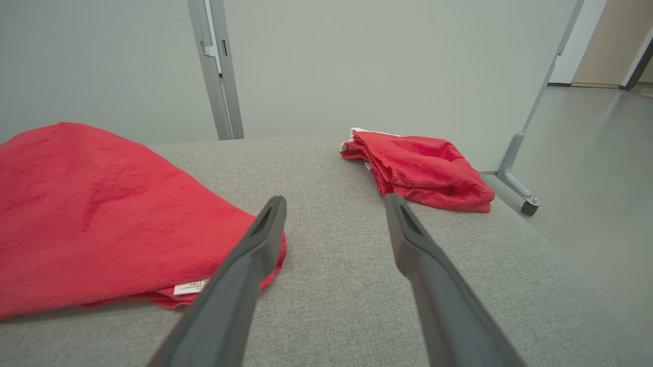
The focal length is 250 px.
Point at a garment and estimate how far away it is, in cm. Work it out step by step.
Location: (420, 168)
Endpoints: (339, 152), (484, 183)
Apparent size = sqrt((484 - 339)**2 + (183 - 152)**2) = 148 px
Physical size ~ 19.5 cm
Distance = focal length * physical size / apparent size = 250 * 19.5 / 148 = 32.9 cm
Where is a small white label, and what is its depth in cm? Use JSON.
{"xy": [184, 289], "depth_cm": 18.0}
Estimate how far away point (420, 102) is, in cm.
76.3
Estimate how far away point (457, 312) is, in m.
0.061
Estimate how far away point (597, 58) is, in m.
2.494
